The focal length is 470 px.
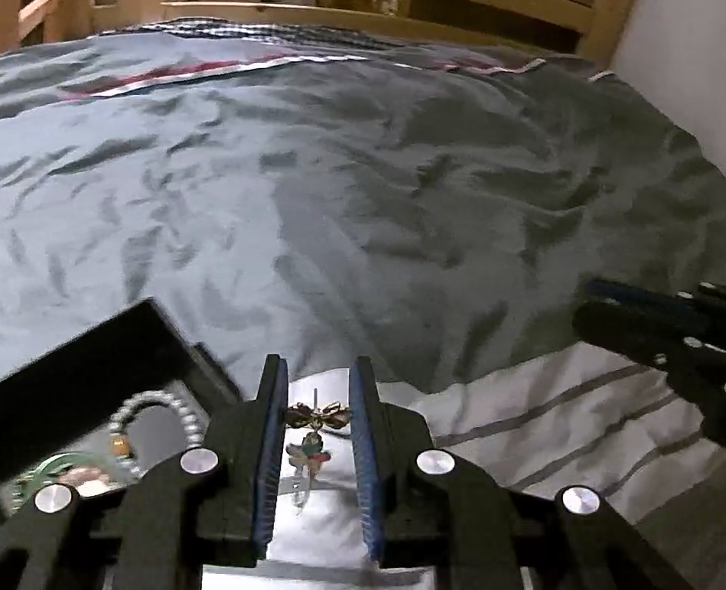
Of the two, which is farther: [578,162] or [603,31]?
[603,31]

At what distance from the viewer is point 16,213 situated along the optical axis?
36.6 centimetres

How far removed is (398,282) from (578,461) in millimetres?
224

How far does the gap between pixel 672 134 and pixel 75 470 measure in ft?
3.168

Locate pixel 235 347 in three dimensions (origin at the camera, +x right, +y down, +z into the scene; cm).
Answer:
(-8.4, 3.5, 30.4)

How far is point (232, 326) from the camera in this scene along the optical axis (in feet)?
1.033

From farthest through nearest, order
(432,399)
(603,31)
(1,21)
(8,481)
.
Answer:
(603,31)
(1,21)
(432,399)
(8,481)

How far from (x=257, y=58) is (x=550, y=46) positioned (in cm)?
84.8

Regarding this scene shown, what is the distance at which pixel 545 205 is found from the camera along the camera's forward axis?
541 mm

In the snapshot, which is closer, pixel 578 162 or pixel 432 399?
pixel 432 399

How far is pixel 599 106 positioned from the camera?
2.351 ft

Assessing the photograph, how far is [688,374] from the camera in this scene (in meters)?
0.134

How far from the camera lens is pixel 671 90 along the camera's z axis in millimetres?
878

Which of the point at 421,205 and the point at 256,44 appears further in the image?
the point at 256,44

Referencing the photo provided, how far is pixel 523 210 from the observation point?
1.658ft

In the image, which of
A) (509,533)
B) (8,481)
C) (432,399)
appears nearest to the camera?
(509,533)

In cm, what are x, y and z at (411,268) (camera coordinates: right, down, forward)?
(4.5, -2.5, 44.0)

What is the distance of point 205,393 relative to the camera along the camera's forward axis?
0.288 meters

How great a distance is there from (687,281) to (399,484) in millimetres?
630

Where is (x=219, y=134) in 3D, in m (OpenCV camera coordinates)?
(-0.162, -0.183, 0.498)

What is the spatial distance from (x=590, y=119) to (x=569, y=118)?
0.045m

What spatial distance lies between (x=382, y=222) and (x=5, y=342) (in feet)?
1.203

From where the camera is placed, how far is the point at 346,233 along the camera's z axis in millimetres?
411
